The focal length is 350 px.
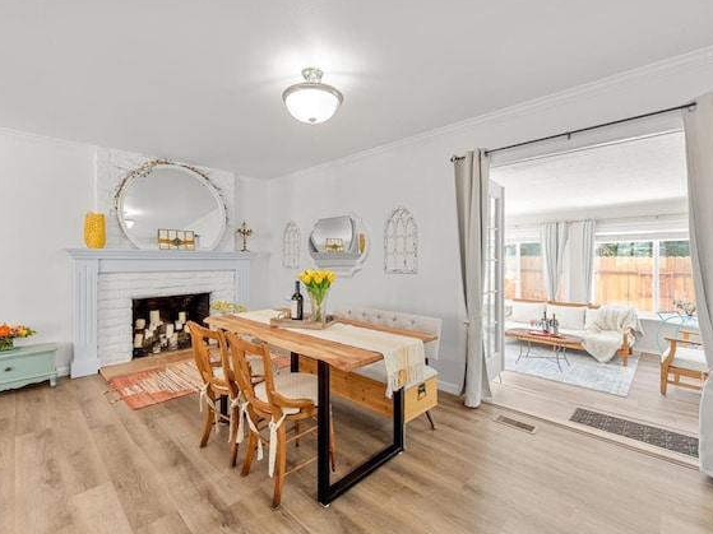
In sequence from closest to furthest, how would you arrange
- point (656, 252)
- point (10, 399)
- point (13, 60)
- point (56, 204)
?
1. point (13, 60)
2. point (10, 399)
3. point (56, 204)
4. point (656, 252)

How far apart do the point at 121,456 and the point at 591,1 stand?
3731mm

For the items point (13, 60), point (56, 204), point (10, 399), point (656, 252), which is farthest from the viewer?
point (656, 252)

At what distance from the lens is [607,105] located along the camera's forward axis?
2472mm

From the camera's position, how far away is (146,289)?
4.29 meters

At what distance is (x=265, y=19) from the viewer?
70.8 inches

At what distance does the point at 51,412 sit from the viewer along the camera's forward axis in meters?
2.86

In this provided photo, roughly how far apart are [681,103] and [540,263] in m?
5.14

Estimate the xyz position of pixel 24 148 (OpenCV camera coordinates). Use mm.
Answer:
(-3387, -1211, 3476)

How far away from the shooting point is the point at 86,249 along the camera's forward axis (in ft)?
12.1

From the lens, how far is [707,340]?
6.83 feet

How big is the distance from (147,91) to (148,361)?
10.3 ft

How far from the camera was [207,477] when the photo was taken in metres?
2.04

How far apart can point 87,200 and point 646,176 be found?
6.51 metres

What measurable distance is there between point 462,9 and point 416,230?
2063mm

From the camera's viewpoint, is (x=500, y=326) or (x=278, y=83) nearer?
(x=278, y=83)

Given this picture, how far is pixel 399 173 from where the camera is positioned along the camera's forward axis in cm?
373

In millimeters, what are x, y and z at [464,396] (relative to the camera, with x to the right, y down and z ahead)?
(991, 1192, 3189)

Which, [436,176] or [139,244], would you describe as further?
[139,244]

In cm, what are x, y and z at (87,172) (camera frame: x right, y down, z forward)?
(-304, -107, 385)

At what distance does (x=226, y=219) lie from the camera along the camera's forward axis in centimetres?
491

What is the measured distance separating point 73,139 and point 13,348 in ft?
7.20

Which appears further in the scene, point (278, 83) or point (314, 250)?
point (314, 250)
